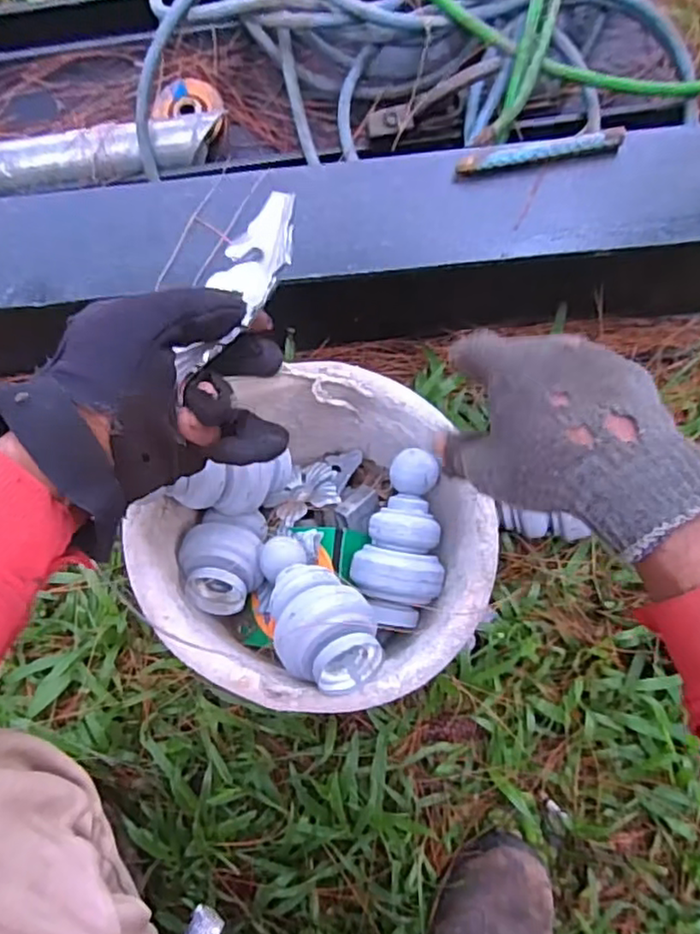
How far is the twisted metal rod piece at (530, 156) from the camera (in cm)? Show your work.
Endpoints: (454, 167), (625, 135)
True size ≈ 13.4 cm
Apparent size = √((625 − 454)² + (167 − 135)²) = 174 px
Focal length ≈ 650 px
Distance from the camera = focal length × true size ÷ apparent size = 650 × 13.4 ÷ 174 = 50.1 cm
